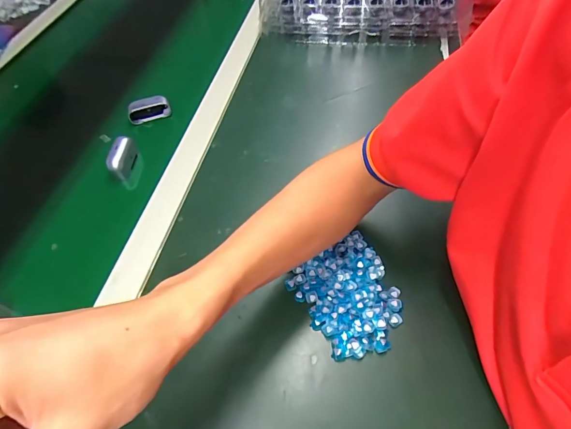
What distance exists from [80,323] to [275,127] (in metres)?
0.410

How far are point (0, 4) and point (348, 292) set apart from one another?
954mm

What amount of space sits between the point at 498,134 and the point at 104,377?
0.848 ft

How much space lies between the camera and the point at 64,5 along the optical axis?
79.8 cm

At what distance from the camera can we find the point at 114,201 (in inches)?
19.96

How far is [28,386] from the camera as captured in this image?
0.485 feet

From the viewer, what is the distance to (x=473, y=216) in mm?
275

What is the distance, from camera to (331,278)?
1.192 ft

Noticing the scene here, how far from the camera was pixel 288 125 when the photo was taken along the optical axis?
537 millimetres

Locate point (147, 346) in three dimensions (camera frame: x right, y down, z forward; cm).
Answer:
(-6.8, 6.5, 18.0)

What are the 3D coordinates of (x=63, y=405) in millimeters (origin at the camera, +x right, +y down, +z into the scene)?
(-93, 80, 153)

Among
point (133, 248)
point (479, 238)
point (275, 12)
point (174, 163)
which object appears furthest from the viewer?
point (275, 12)

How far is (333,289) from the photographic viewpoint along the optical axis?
1.165ft

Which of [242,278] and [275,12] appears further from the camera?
[275,12]

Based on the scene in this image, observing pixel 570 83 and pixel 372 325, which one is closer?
pixel 570 83

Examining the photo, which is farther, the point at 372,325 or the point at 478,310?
the point at 372,325

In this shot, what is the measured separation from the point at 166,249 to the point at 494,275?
317 millimetres

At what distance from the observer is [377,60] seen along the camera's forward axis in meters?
0.615

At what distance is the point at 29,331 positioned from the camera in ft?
0.524

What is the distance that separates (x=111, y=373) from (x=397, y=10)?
65.2 centimetres

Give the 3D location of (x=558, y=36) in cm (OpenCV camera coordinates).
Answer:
(14.3, -9.3, 19.1)

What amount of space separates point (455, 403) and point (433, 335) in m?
0.059

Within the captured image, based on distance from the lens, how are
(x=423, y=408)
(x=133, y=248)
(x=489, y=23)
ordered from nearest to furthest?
(x=489, y=23) → (x=423, y=408) → (x=133, y=248)
